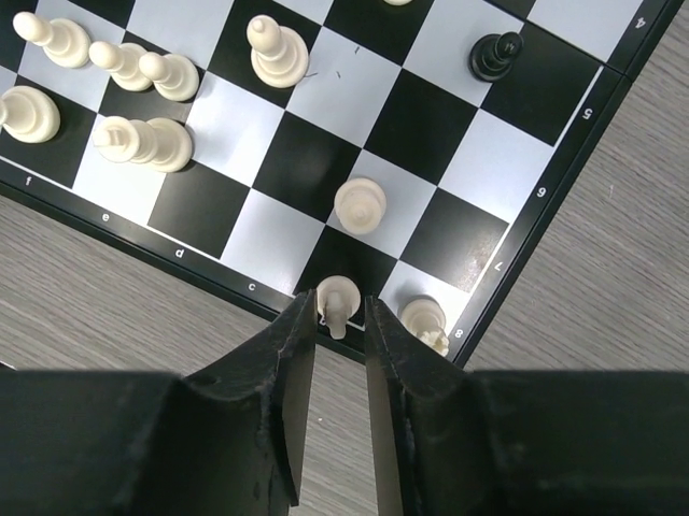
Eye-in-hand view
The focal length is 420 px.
Sorting the image centre and the white pawn at column 66, row 42 by x descending, which comes first, the centre or the object?
The centre.
To crop this photo so the square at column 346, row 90 stays in but the white pawn at column 66, row 42 is cut off, which side should I trim from, left or right?
Left.
If the small cream-white plastic pawn at column 115, row 59 and the square swapped places, on which side of the square would the small cream-white plastic pawn at column 115, row 59 then be in the image, right or left?
Right.
If the small cream-white plastic pawn at column 115, row 59 were dragged vertically to the bottom of the photo, would the bottom-left quarter contain it?
Yes.
